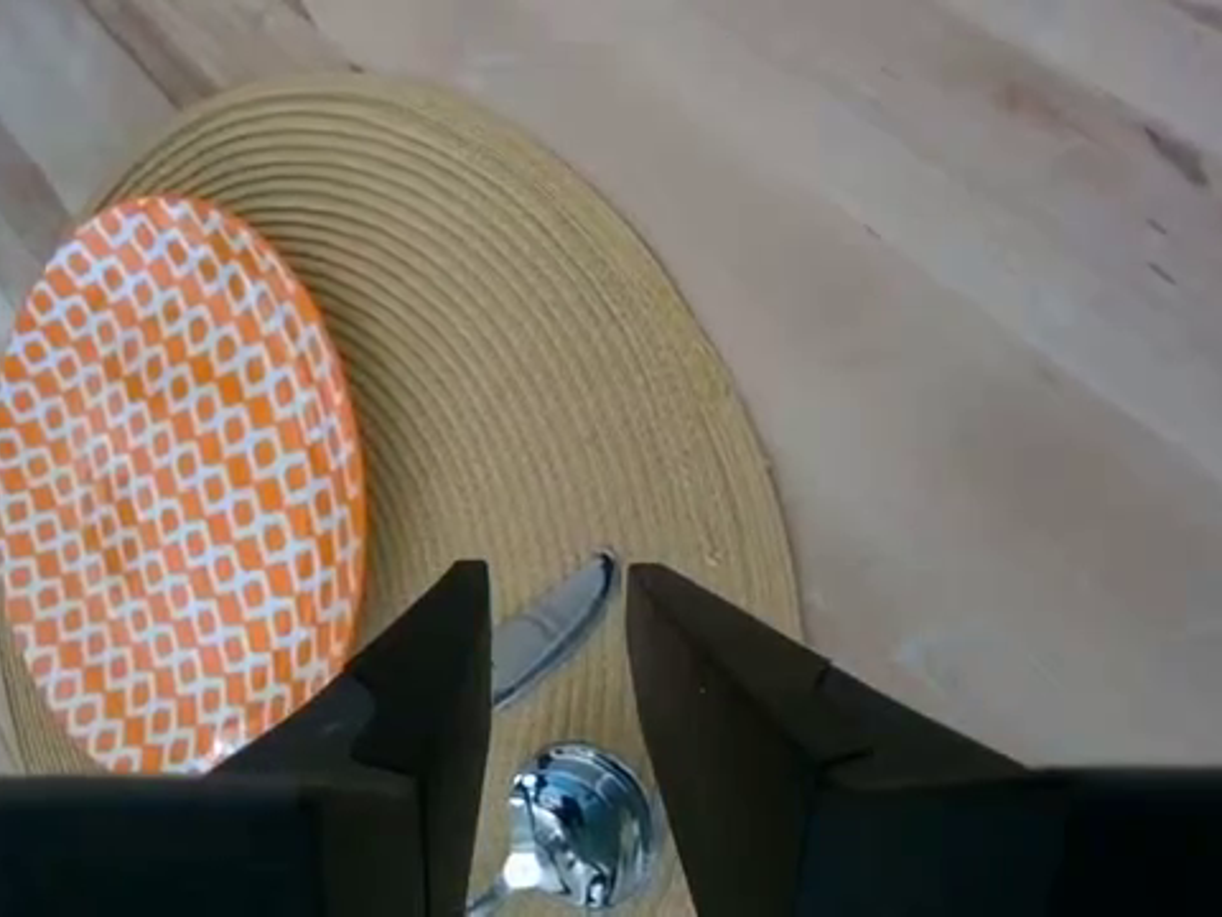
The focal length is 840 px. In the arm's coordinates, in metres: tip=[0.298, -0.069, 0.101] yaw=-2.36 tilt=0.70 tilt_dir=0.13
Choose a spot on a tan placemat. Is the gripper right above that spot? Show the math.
Tan placemat: pixel (558, 434)
Going straight down, the gripper lands at: (783, 557)
Offset right in the image: about -0.059 m
Offset up in the image: about 0.032 m
Image right, in the arm's axes = (cos(yaw), sin(yaw)) = (cos(-2.36), sin(-2.36)) = (-0.710, -0.704)
Image up, in the arm's axes = (-sin(yaw), cos(yaw)) = (0.704, -0.710)
Move = offset right * image right + offset up * image up = -0.059 * (-0.710, -0.704) + 0.032 * (0.704, -0.710) = (0.064, 0.019) m
Goal = tip + move = (0.298, -0.069) + (0.064, 0.019) = (0.362, -0.050) m
Length of the move = sqrt(0.064^2 + 0.019^2) = 0.067 m
Lined up (within 0.02 m)? 0.067 >= 0.02, so no
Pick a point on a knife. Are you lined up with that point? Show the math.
Knife: pixel (540, 635)
Going straight down, the gripper lands at: (783, 557)
Offset right in the image: about -0.066 m
Offset up in the image: about -0.024 m
Image right, in the arm's axes = (cos(yaw), sin(yaw)) = (cos(-2.36), sin(-2.36)) = (-0.710, -0.704)
Image up, in the arm's axes = (-sin(yaw), cos(yaw)) = (0.704, -0.710)
Move = offset right * image right + offset up * image up = -0.066 * (-0.710, -0.704) + (-0.024) * (0.704, -0.710) = (0.030, 0.064) m
Goal = tip + move = (0.298, -0.069) + (0.030, 0.064) = (0.328, -0.005) m
Length of the move = sqrt(0.030^2 + 0.064^2) = 0.071 m
Lined up (within 0.02 m)? 0.071 >= 0.02, so no
